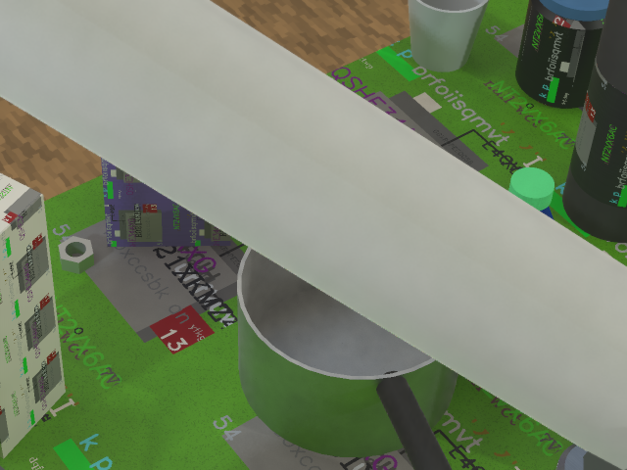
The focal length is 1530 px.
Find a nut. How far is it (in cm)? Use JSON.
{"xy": [75, 248], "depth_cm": 122.0}
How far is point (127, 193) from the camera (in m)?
1.186
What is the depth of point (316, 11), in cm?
285.9
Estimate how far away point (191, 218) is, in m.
1.212
